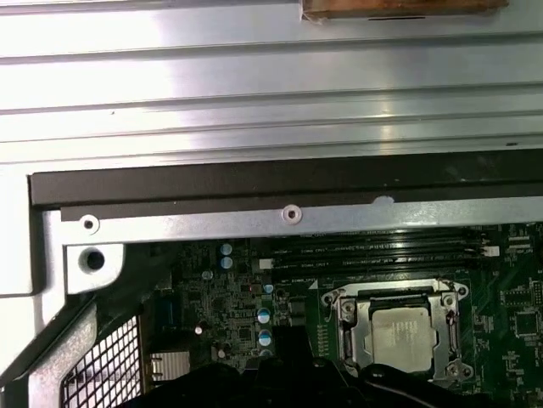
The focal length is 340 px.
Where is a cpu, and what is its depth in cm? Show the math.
Location: (400, 337)
Endpoints: (372, 339), (435, 339)
Apparent size = 435 - 372 = 63 px
Real size ~ 4.3 cm
Distance from the camera = focal length * real size / apparent size = 340 * 4.3 / 63 = 23.2 cm
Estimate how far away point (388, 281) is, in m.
0.23
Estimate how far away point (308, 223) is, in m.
0.08
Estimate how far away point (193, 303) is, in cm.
22.9
